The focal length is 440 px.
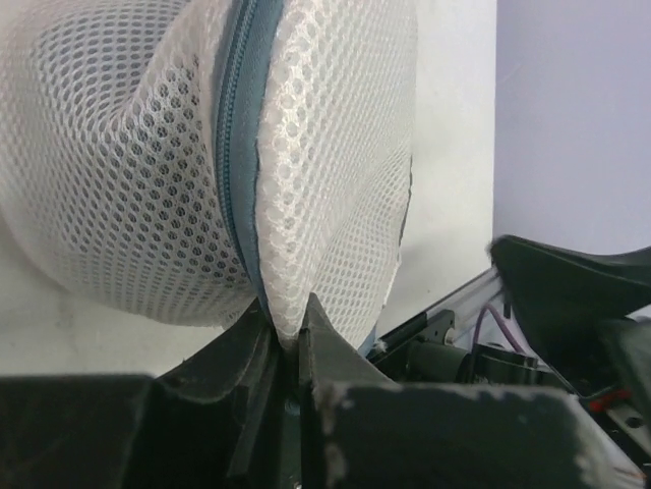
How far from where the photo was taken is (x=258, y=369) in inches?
3.22

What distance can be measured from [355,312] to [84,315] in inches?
5.45

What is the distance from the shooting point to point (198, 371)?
78mm

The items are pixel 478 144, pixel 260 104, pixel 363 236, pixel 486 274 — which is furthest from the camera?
pixel 486 274

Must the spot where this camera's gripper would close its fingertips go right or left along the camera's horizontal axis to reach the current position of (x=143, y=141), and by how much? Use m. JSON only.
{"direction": "left", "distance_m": 0.040}

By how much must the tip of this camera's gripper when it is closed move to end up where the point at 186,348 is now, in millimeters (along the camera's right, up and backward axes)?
(-72, -44, -112)

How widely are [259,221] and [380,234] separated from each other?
0.089m

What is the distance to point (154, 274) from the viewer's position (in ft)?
0.482

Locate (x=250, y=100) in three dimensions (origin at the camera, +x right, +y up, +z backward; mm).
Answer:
(-16, 31, -95)

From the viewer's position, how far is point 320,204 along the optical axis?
11.8 cm

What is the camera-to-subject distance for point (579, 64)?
57.6 centimetres

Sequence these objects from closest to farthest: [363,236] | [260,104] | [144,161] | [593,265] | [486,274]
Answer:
[260,104] → [144,161] → [363,236] → [593,265] → [486,274]

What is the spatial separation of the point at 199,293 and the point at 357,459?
12.7 cm

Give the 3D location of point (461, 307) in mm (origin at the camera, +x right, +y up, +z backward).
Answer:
(173, -80, -568)

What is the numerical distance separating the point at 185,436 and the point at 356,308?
0.426 ft

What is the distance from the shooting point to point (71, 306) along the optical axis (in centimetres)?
20.8

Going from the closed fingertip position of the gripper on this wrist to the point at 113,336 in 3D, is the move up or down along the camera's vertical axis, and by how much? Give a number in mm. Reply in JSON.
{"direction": "down", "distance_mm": 30}

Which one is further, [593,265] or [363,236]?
[593,265]

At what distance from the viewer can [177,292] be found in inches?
5.94

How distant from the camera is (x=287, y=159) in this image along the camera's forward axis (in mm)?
99

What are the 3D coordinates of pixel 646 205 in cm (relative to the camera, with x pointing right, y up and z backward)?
(40.1, 4.9, -56.2)

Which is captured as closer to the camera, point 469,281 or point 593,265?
point 593,265

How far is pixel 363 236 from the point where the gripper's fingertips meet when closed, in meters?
0.039

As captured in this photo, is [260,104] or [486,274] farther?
[486,274]

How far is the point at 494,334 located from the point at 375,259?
1.774ft

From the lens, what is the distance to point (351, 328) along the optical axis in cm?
17.1

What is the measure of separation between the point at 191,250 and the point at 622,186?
613mm
